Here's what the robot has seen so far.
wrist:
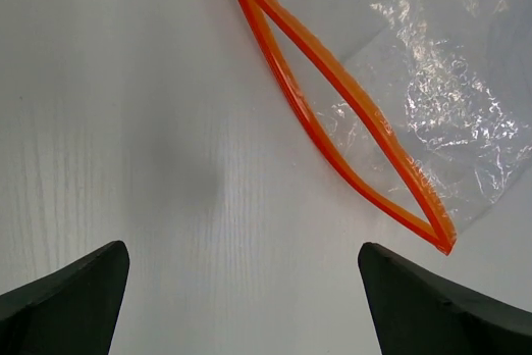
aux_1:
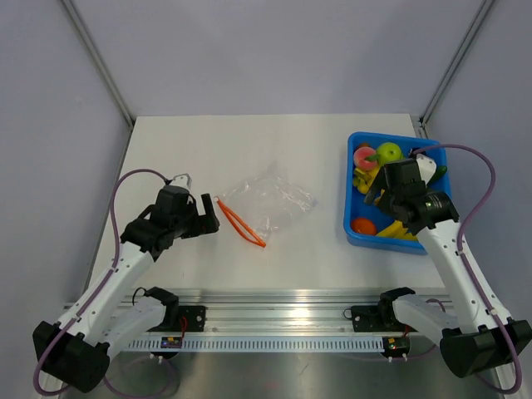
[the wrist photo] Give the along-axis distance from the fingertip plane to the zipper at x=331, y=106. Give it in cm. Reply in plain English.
Projected onto the approach axis, the distance from the fingertips to the zipper at x=331, y=106 comes to 15.3 cm.
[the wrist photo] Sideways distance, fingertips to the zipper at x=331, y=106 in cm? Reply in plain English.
To be in line with the zipper at x=331, y=106, the fingertips should slide 5.8 cm right.
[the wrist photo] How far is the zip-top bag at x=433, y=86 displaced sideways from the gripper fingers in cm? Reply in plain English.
Measured left/right from the fingertips, the zip-top bag at x=433, y=86 sits 14.1 cm right.
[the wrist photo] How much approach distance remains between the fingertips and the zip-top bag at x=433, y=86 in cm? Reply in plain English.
The remaining forward travel before the fingers are even with the zip-top bag at x=433, y=86 is 18.2 cm.
